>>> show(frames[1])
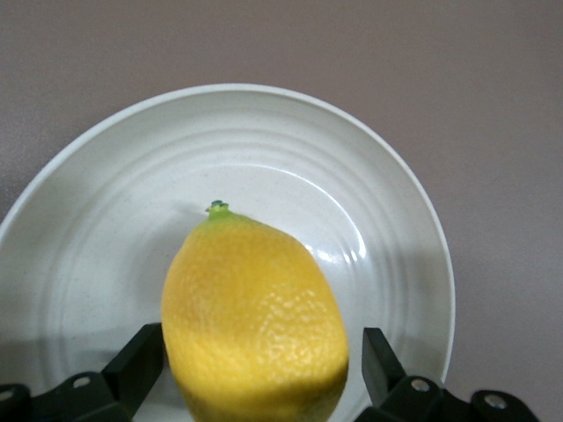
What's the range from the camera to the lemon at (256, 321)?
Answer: Roughly 101 millimeters.
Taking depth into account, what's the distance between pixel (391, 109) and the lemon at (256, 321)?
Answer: Roughly 145 millimeters.
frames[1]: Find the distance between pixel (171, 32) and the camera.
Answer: Roughly 154 millimeters.
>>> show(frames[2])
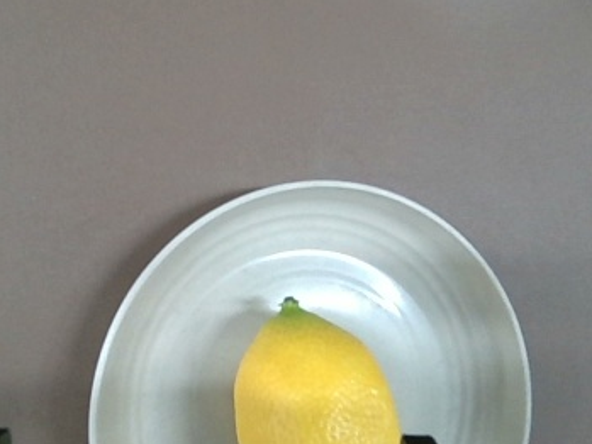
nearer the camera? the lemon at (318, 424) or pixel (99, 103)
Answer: The lemon at (318, 424).
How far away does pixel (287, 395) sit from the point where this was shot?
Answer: Roughly 244 millimeters.
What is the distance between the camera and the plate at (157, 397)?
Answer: Roughly 272 millimeters.
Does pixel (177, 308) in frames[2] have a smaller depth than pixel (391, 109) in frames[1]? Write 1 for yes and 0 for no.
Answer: 0
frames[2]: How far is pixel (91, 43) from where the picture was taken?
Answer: Roughly 278 millimeters.
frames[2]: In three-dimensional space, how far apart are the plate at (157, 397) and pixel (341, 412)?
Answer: Roughly 80 millimeters.
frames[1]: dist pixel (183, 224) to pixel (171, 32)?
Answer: Roughly 88 millimeters.
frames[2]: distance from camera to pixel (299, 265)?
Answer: Roughly 294 millimeters.
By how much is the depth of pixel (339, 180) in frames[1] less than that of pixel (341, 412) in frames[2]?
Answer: 80 millimeters.
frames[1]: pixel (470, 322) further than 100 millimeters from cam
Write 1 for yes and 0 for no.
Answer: 1
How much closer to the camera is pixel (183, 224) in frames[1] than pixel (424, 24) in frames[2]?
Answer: 183 millimeters.
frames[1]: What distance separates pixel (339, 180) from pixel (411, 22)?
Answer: Roughly 111 millimeters.
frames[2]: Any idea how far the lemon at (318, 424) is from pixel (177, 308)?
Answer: Roughly 77 millimeters.
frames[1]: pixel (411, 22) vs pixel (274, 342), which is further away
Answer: Pixel (411, 22).
